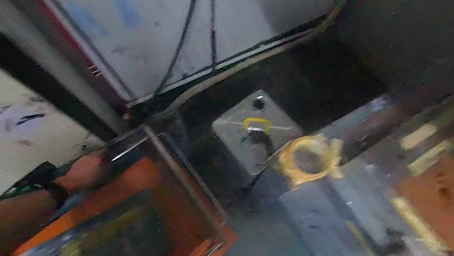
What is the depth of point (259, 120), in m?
0.76
